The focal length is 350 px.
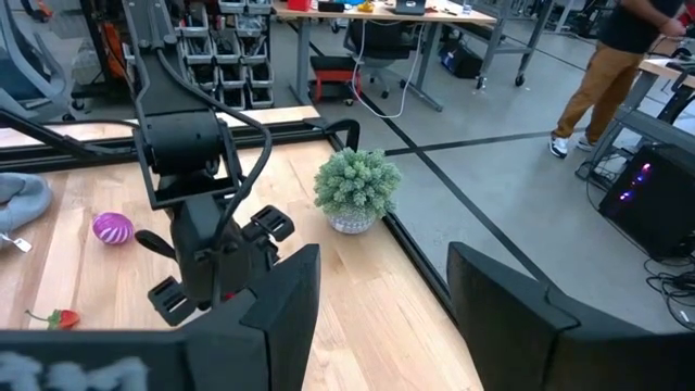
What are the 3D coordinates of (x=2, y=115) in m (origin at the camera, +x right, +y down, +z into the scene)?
(-0.575, -0.137, 0.580)

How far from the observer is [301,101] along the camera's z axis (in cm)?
287.7

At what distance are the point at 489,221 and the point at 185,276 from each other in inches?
77.79

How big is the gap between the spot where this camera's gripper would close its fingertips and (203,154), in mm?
257

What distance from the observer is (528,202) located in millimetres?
2219

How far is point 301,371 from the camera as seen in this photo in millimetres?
83

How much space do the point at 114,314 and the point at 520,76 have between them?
425.8 cm

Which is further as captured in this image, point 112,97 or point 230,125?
point 112,97

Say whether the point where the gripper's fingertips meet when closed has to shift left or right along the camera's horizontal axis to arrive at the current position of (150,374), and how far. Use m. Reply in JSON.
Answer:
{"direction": "left", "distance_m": 0.031}

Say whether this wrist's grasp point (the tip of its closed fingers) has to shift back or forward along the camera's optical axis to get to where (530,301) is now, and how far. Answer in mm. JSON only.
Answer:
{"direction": "back", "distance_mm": 41}

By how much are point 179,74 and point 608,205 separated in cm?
260.6

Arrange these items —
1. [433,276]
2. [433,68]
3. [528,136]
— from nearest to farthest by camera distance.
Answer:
[433,276] → [528,136] → [433,68]

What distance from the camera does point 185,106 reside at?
31.4cm

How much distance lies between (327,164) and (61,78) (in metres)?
2.36

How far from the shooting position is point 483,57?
149.07 inches

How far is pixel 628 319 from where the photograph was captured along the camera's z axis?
1.59 meters

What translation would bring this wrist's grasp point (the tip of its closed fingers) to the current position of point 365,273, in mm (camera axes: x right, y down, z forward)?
(16, 102, 461)

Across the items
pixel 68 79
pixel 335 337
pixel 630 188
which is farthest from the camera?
pixel 68 79

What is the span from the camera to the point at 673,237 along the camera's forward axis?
1.88m

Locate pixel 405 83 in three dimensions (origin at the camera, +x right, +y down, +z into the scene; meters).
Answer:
(0.543, -1.108, 3.383)

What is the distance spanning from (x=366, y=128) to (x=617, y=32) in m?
1.67

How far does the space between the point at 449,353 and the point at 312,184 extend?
0.41m

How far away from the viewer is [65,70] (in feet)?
8.17

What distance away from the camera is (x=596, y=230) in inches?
81.81

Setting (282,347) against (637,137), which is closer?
(282,347)

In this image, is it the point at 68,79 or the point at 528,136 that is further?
the point at 528,136

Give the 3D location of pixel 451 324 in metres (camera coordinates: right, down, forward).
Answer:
(0.150, 0.185, 0.515)
